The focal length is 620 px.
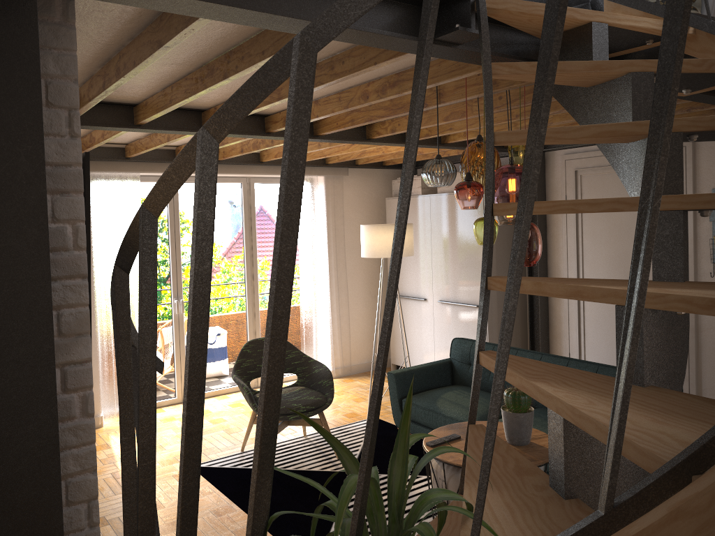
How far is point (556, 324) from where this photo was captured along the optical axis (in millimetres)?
5929

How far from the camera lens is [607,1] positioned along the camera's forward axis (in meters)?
2.74

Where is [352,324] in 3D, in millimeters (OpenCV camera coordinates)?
(-60, 950, 7065)

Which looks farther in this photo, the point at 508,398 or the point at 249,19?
the point at 508,398

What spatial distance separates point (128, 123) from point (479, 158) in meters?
2.10

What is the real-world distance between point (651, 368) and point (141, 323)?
3.87ft

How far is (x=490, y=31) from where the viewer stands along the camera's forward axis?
236 cm

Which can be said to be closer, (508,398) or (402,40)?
(402,40)

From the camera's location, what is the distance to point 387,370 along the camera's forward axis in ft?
23.7

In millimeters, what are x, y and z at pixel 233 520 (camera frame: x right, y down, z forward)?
(-736, 1656, 3676)

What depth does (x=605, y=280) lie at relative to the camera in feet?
5.64

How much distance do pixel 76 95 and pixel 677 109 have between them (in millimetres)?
3724

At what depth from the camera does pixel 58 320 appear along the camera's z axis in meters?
1.54

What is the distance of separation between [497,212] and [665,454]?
987 millimetres

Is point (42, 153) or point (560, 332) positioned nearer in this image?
point (42, 153)

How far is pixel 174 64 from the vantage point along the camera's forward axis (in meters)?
2.83

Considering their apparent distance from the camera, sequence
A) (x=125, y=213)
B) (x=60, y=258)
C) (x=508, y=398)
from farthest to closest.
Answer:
(x=125, y=213) > (x=508, y=398) > (x=60, y=258)

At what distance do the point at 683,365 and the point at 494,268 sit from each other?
4347 millimetres

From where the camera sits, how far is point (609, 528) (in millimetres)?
960

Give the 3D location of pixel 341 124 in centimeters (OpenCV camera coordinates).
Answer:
(-11, -80, 420)

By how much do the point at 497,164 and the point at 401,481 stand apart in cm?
235

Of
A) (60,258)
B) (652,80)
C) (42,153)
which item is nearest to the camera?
(42,153)

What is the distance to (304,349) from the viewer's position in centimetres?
665
